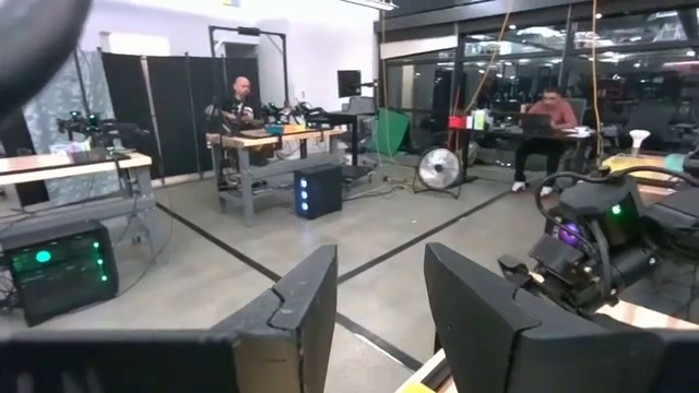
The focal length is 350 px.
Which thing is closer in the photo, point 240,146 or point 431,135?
point 240,146

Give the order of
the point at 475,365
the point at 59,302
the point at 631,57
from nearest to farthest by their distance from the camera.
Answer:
1. the point at 475,365
2. the point at 59,302
3. the point at 631,57

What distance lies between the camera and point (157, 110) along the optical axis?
14.933ft

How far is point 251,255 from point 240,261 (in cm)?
10.7

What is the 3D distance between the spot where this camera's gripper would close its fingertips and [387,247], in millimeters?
2898

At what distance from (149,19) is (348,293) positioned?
431.9 cm

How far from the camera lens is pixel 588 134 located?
315.6 centimetres

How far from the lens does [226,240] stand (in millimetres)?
3173

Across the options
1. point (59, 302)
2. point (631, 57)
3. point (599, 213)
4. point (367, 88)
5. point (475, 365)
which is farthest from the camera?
point (367, 88)

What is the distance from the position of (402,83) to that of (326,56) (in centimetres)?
122.5

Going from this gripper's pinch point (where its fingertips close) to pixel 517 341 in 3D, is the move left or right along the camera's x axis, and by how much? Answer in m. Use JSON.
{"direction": "right", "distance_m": 0.018}

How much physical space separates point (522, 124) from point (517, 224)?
39.55 inches

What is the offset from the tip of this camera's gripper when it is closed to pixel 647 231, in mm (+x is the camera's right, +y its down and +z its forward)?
(330, 18, 294)

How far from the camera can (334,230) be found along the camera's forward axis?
10.974 feet

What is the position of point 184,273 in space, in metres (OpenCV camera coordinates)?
(-1.246, 0.547, 2.616)

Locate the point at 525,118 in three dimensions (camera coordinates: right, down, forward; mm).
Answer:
(1724, -806, 3481)

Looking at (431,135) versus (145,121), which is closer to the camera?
(145,121)

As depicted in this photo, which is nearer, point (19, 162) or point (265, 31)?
point (19, 162)

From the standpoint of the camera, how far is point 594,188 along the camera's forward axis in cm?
41.2

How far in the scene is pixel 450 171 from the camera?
410.5 centimetres

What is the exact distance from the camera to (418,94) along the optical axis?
5.305 meters

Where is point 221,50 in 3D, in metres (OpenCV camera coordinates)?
(-1.639, -1.873, 4.415)

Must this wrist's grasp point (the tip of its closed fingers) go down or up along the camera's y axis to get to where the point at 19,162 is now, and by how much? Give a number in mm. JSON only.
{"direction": "up", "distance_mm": 256}

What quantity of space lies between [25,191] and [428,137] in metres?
4.902

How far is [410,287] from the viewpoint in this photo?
2.375m

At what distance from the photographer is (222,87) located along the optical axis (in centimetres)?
447.3

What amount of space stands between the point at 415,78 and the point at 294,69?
1791mm
